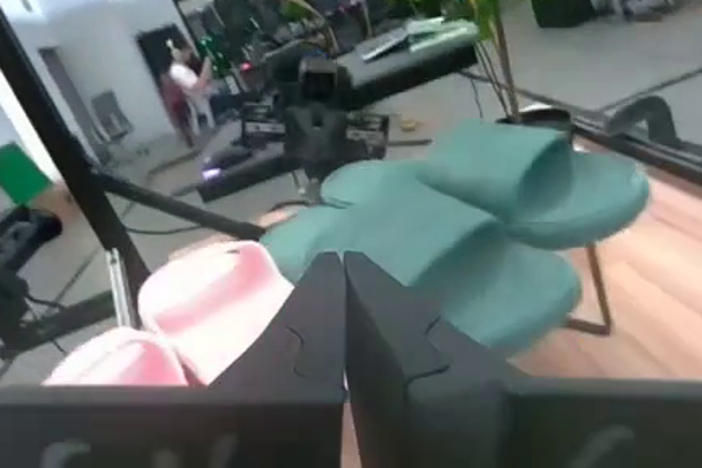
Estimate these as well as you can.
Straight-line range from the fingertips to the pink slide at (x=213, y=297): 28 centimetres.
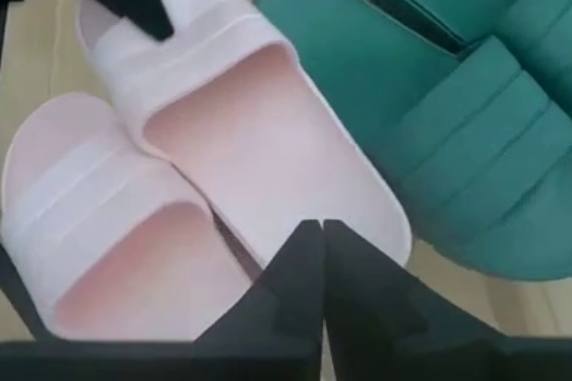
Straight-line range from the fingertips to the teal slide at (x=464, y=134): 17 centimetres.
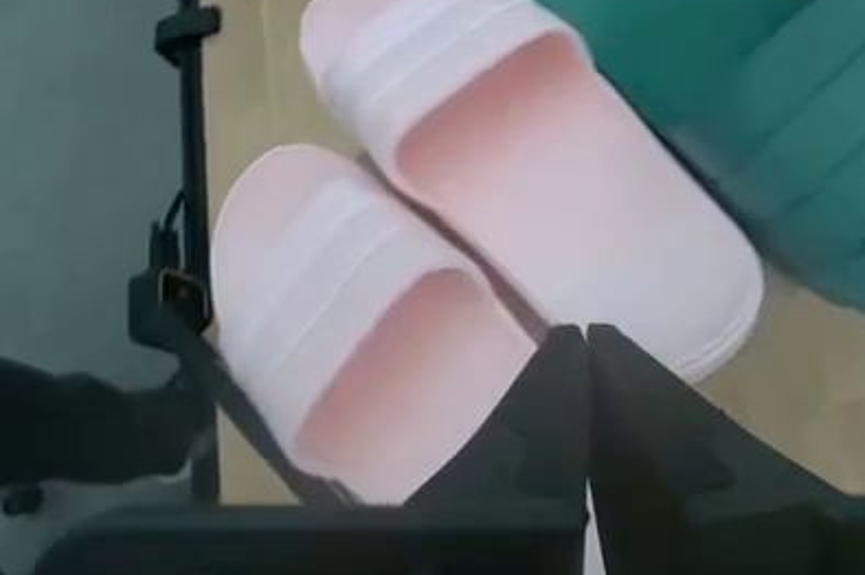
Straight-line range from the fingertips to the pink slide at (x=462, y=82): 19 centimetres.
